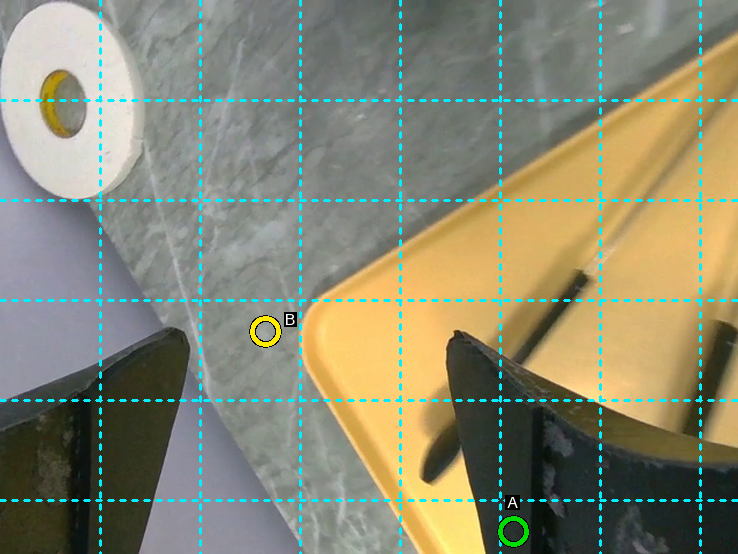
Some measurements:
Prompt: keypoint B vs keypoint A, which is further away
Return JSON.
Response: {"value": "keypoint B"}

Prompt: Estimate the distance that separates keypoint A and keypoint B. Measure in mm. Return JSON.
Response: {"value_mm": 228}

